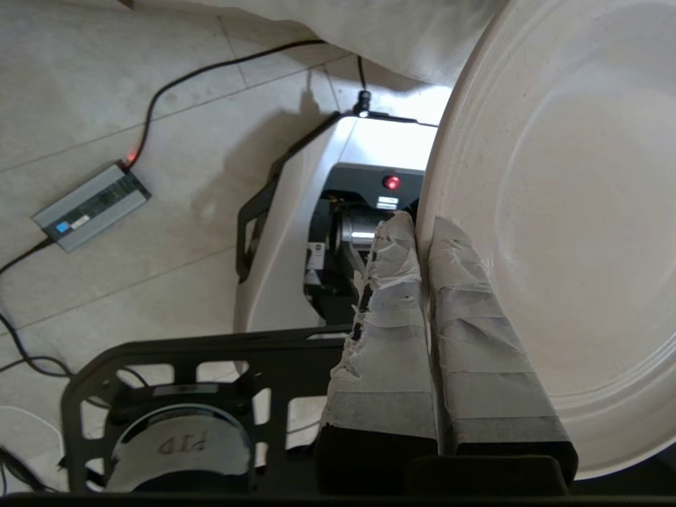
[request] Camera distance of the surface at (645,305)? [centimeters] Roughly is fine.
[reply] about 18 centimeters
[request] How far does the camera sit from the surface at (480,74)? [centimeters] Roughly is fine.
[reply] about 12 centimeters
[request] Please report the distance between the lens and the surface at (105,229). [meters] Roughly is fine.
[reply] about 1.09 meters
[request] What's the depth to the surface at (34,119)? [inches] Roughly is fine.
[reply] about 39 inches
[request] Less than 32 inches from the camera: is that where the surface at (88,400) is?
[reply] yes
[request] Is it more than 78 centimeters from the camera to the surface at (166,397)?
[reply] no
